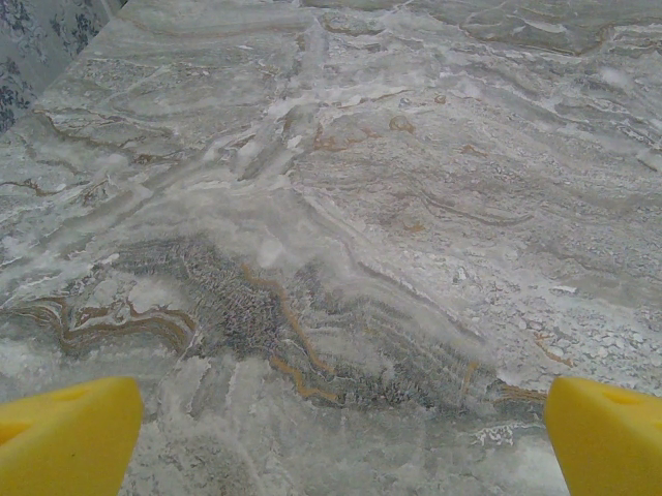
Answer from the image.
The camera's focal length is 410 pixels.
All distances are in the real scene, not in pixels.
Input: Straight-line distance, the point at (262,131) to the point at (23,209)?
Output: 12.8 centimeters
Input: How far from the camera would you say the point at (262,131) is?
Output: 23.0 centimeters
Input: Give the depth of the point at (198,281) relative to the camera.
Output: 17.4 centimeters
Input: Is the point at (309,314) nearer the camera than the point at (136,28), or is it the reverse?
Output: the point at (309,314)
